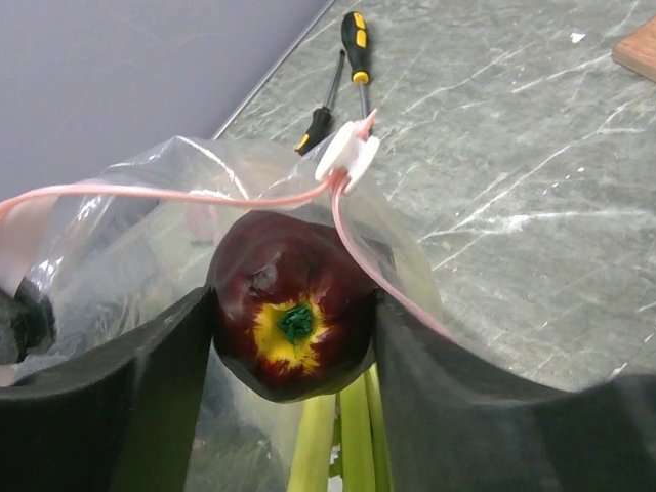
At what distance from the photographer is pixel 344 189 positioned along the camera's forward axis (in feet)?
0.429

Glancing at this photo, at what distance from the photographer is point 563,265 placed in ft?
1.049

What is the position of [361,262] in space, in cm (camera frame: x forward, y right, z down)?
(13.5, 1.0, 0.5)

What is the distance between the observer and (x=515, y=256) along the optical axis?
33.8 cm

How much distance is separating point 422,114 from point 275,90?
227 millimetres

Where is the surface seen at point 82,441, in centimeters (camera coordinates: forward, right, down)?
(6.5, -3.7, 2.9)

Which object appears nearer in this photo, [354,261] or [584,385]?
[354,261]

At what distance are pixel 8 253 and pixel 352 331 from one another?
0.095m

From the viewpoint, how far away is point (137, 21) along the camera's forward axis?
0.525 metres

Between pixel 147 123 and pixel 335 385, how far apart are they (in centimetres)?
56.1

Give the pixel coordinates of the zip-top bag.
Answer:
(123, 246)

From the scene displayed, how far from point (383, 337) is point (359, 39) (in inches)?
18.06

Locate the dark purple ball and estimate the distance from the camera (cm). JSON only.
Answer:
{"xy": [292, 277], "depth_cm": 12.7}

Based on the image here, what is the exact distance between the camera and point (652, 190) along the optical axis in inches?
12.31

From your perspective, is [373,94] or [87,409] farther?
[373,94]

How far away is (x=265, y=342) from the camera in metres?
0.127

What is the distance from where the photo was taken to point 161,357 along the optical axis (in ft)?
0.324

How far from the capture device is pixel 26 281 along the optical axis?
110mm

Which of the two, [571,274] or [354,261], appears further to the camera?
[571,274]
